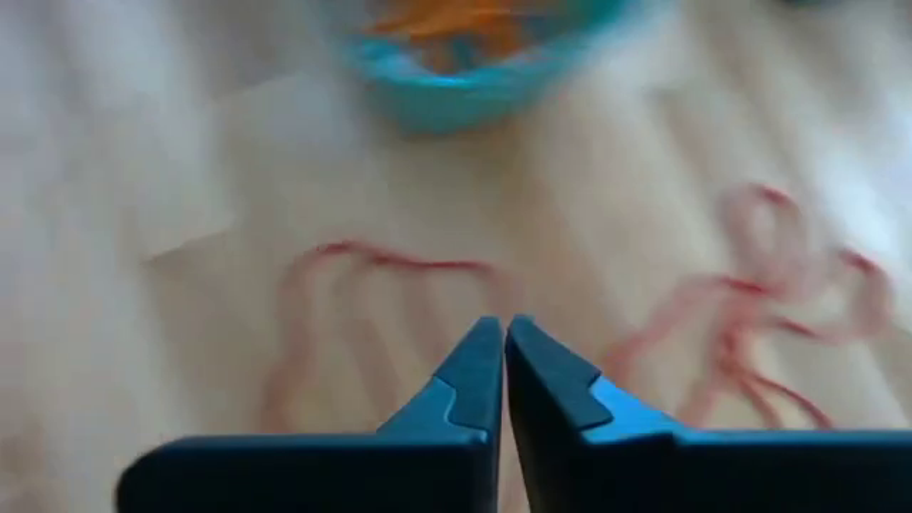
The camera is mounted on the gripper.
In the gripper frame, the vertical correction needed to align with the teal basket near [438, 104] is 4.9 centimeters up.
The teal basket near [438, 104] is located 8.1 centimeters from the end effector's fingertips.
